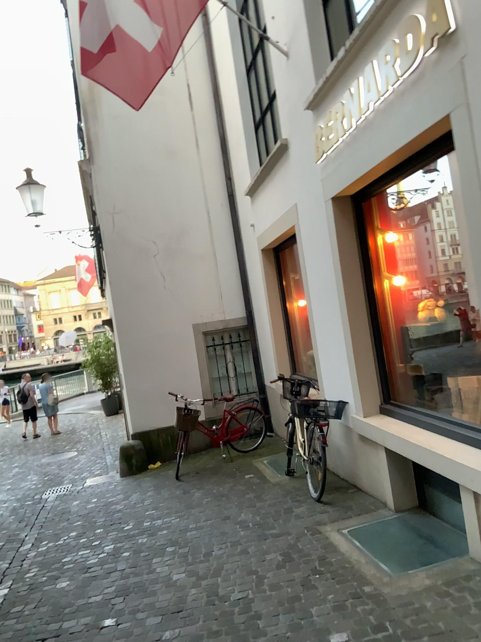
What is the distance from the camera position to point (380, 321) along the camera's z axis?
186 inches

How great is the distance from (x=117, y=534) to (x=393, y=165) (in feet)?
12.9

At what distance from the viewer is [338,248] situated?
15.3 ft

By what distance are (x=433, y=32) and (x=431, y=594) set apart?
2961 mm

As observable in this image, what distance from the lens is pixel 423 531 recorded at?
3684mm

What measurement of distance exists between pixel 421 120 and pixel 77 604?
12.5 ft

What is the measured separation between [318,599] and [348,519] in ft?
4.17

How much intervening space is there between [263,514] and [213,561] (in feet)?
3.18

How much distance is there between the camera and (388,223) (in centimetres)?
452

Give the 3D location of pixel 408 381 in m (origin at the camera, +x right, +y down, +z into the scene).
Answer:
(1.49, 0.59, 4.71)

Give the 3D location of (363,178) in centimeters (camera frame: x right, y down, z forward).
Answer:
(91, -100, 394)

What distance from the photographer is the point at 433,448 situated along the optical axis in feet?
11.0

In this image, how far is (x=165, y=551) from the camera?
4.24 metres

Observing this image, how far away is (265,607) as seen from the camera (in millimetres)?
3035

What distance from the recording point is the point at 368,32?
3.50m

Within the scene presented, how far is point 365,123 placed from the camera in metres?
3.68

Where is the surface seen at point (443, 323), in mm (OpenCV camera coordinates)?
(1664, 78, 4359)
